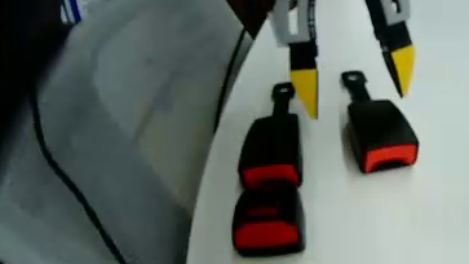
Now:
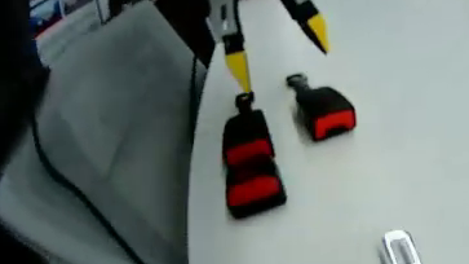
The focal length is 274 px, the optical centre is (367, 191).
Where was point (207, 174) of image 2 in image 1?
[222, 182]
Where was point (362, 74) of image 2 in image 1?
[431, 87]
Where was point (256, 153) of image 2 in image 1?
[280, 177]
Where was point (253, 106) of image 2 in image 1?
[291, 107]
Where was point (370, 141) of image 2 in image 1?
[426, 181]
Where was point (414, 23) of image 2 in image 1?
out of view
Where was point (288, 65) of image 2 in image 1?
[348, 58]
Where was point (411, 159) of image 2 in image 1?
out of view
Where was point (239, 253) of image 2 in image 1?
out of view
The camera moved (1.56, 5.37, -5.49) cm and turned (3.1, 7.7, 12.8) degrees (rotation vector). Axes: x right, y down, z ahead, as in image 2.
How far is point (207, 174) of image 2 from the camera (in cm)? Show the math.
In image 1: (222, 182)
Lens distortion: too large to triangulate
Estimated depth ≈ 25.4 cm
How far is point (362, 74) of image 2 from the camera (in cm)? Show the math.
In image 1: (431, 87)
Lens distortion: too large to triangulate
Estimated depth ≈ 37.7 cm
